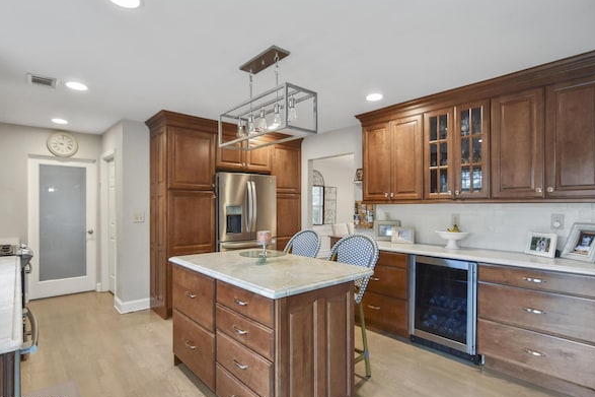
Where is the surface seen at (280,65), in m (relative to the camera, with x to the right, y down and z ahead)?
(-0.13, -1.01, 2.48)

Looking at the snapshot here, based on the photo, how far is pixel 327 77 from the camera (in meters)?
2.75

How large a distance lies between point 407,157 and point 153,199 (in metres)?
3.10

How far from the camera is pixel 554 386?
89.5 inches

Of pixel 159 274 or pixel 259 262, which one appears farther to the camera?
pixel 159 274

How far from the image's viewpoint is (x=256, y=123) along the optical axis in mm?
2592

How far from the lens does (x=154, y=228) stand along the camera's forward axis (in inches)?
157

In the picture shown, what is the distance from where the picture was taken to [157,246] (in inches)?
154

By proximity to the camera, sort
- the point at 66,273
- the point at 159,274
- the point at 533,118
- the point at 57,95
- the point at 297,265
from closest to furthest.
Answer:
the point at 297,265 → the point at 533,118 → the point at 57,95 → the point at 159,274 → the point at 66,273

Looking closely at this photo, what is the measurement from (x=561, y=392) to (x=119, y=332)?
12.6 ft

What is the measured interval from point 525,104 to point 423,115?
0.87 metres

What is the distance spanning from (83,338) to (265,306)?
103 inches

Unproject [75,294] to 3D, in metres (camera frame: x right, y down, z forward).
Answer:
(-3.30, 1.44, 4.69)

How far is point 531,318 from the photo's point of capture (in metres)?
2.34

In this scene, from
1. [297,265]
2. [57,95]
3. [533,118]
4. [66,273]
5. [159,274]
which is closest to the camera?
[297,265]

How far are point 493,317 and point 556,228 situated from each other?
96 cm

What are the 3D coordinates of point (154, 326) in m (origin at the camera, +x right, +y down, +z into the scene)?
(-1.58, 1.41, 3.48)

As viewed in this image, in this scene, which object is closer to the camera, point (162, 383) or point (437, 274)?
point (162, 383)

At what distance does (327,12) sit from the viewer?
183cm

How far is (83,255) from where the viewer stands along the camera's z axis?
4832mm

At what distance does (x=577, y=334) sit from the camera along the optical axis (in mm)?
2160

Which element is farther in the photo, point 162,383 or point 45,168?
point 45,168

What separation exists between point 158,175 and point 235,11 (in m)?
2.62
